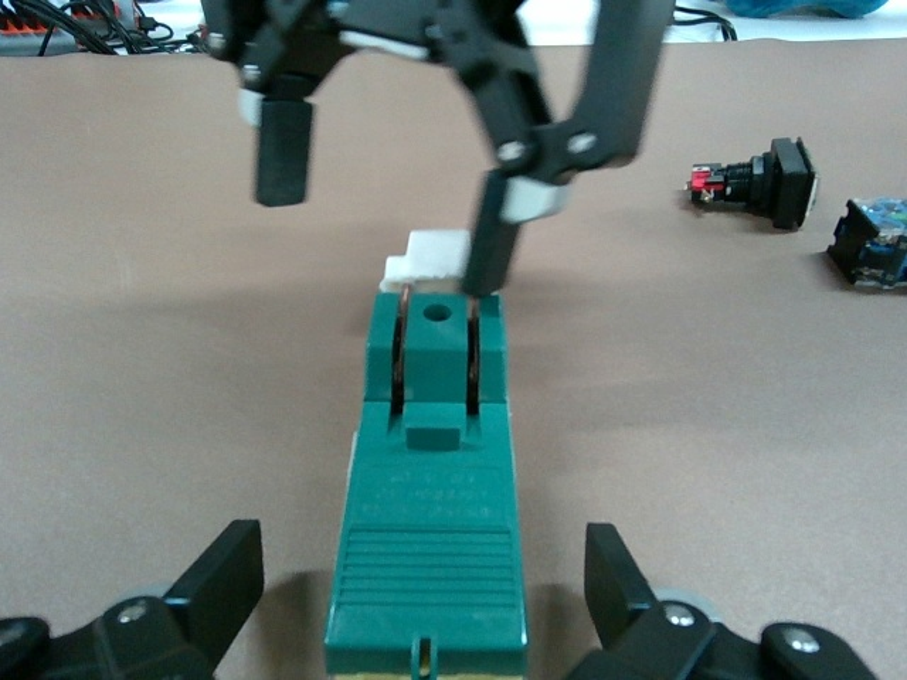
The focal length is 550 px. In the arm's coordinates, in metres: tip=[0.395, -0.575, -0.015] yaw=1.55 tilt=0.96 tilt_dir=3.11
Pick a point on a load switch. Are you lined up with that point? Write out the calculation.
Load switch: pixel (432, 496)
Where the gripper would land if lowered straight down: (423, 553)
Gap right in the picture: about 0.004 m
Gap up in the picture: about -0.003 m
Picture right, in the arm's axes = (cos(yaw), sin(yaw)) = (cos(1.55), sin(1.55)) = (0.021, 1.000)
Picture up, in the arm's axes = (-sin(yaw), cos(yaw)) = (-1.000, 0.021)
Move = gap right * picture right + gap up * picture up = 0.004 * (0.021, 1.000) + (-0.003) * (-1.000, 0.021) = (0.003, 0.004) m
New position = tip + move = (0.395, -0.575) + (0.003, 0.004) = (0.398, -0.571) m
Distance to move = sqrt(0.003^2 + 0.004^2) = 0.005 m
Lined up (within 0.02 m)? 0.005 < 0.02, so yes
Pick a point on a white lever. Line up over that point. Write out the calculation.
White lever: pixel (428, 257)
Where the gripper would land if lowered straight down: (423, 553)
Gap right in the picture: about 0.001 m
Gap up in the picture: about 0.083 m
Picture right, in the arm's axes = (cos(yaw), sin(yaw)) = (cos(1.55), sin(1.55)) = (0.021, 1.000)
Picture up, in the arm's axes = (-sin(yaw), cos(yaw)) = (-1.000, 0.021)
Move = gap right * picture right + gap up * picture up = 0.001 * (0.021, 1.000) + 0.083 * (-1.000, 0.021) = (-0.083, 0.003) m
New position = tip + move = (0.395, -0.575) + (-0.083, 0.003) = (0.312, -0.572) m
Distance to move = sqrt((-0.083)^2 + 0.003^2) = 0.083 m
Lined up before moving (within 0.02 m)? 0.083 >= 0.02, so no
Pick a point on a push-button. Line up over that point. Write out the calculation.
Push-button: pixel (758, 182)
Where the gripper would land if lowered straight down: (423, 553)
Gap right in the picture: about 0.183 m
Gap up in the picture: about 0.206 m
Picture right, in the arm's axes = (cos(yaw), sin(yaw)) = (cos(1.55), sin(1.55)) = (0.021, 1.000)
Picture up, in the arm's axes = (-sin(yaw), cos(yaw)) = (-1.000, 0.021)
Move = gap right * picture right + gap up * picture up = 0.183 * (0.021, 1.000) + 0.206 * (-1.000, 0.021) = (-0.202, 0.187) m
New position = tip + move = (0.395, -0.575) + (-0.202, 0.187) = (0.193, -0.388) m
Distance to move = sqrt((-0.202)^2 + 0.187^2) = 0.275 m
Lined up before moving (within 0.02 m)? 0.275 >= 0.02, so no
